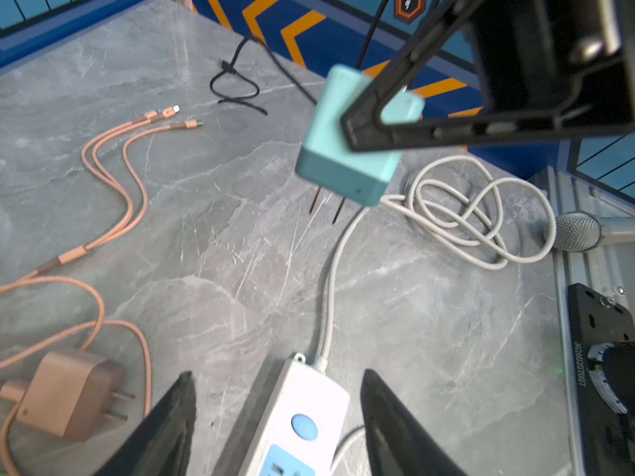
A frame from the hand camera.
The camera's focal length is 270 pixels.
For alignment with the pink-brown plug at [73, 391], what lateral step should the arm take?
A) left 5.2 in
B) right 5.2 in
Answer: A)
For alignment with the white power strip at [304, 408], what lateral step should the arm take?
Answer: right 0.7 in
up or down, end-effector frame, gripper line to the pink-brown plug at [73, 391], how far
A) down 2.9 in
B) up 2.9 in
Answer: A)
